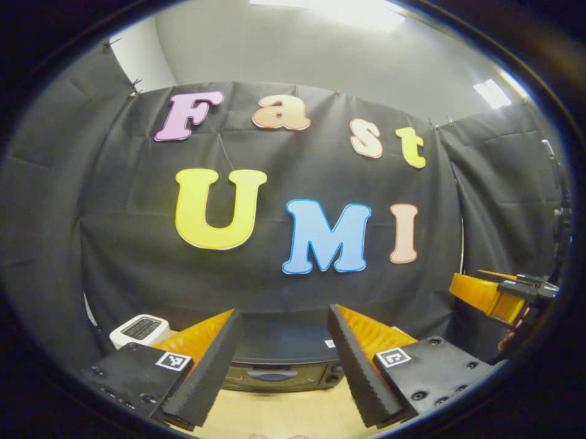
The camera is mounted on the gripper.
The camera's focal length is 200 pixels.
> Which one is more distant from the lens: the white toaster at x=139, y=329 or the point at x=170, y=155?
The point at x=170, y=155.
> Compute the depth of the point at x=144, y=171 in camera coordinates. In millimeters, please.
641 millimeters.
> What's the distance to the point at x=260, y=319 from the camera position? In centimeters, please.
54.7 centimeters.
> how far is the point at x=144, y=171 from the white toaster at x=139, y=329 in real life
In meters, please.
0.706 meters.
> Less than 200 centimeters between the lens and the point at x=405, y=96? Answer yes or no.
Yes.
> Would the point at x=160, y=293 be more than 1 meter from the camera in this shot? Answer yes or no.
No.
